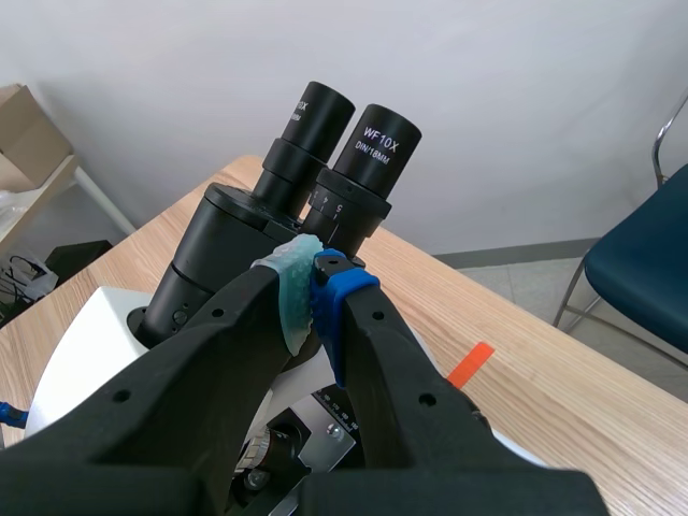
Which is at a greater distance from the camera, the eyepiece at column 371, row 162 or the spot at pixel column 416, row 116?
The spot at pixel column 416, row 116
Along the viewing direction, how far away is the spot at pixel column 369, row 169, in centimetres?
18.1 cm
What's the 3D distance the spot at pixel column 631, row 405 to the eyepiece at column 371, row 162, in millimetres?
406 mm
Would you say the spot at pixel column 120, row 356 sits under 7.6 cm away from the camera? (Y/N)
N
